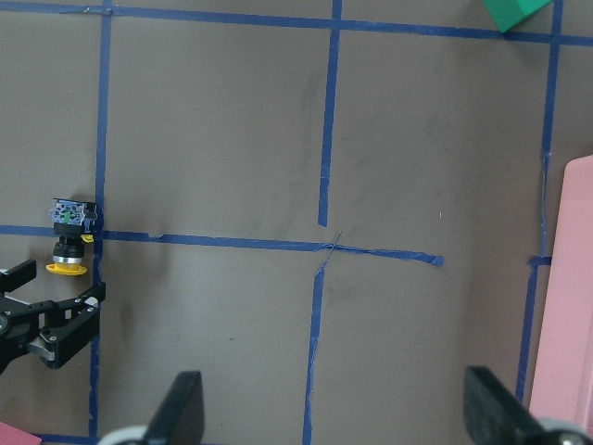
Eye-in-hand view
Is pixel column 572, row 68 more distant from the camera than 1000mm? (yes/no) No.
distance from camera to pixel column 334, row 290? 474mm.
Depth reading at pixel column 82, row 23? 450mm.
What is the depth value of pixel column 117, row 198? 466mm.
